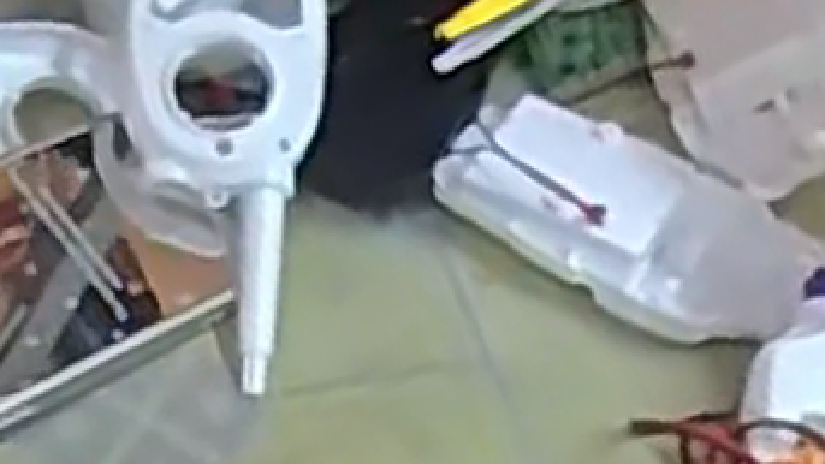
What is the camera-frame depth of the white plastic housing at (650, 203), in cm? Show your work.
Opposite edges: (461, 134), (791, 321)
Real span across the line of sight ≈ 11.2 cm
Apparent span = √((791 - 461)² + (321 - 134)²) = 379 px
Focal length ≈ 1800 px
Distance from the camera = focal length · real span / apparent span = 1800 · 11.2 / 379 = 53.2 cm
